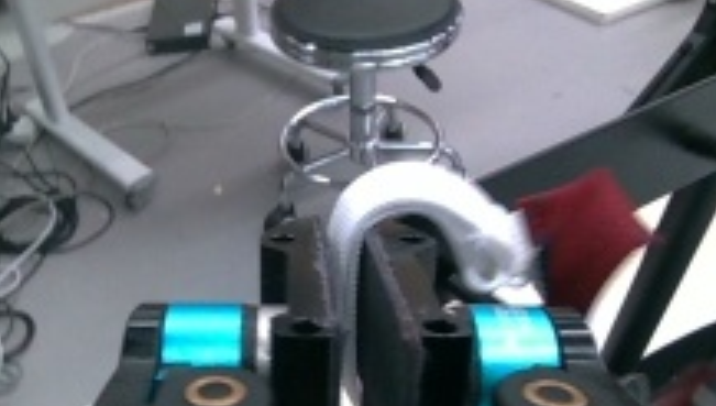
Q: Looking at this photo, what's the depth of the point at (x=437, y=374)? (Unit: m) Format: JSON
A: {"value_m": 0.08}
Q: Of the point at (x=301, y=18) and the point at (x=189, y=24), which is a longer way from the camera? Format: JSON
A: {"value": "point at (x=189, y=24)"}
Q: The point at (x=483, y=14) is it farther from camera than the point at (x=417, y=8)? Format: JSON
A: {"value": true}
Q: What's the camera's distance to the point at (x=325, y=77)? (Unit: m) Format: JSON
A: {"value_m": 1.94}
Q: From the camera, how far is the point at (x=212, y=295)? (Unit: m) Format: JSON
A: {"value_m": 1.34}
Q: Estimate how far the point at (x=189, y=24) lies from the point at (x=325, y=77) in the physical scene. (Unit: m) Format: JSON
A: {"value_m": 0.53}
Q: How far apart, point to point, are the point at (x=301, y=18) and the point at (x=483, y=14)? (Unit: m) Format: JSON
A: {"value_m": 1.20}
